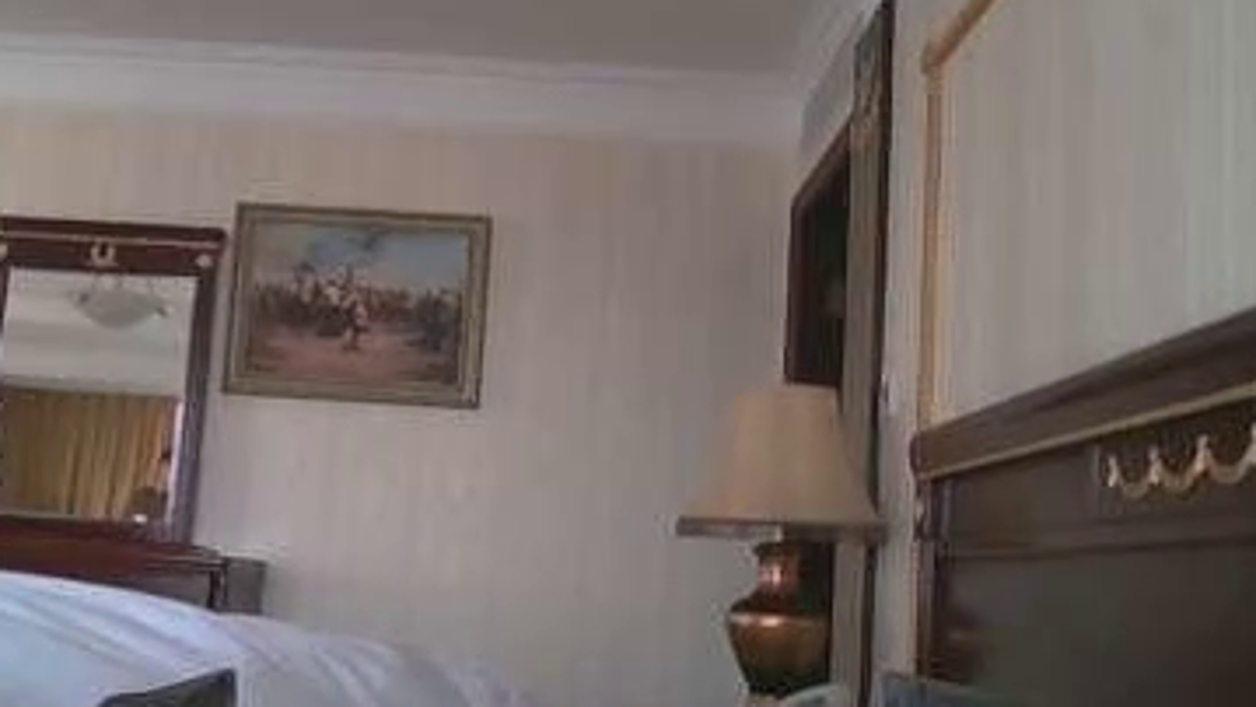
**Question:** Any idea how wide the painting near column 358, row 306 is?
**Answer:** Just about 30.1 in.

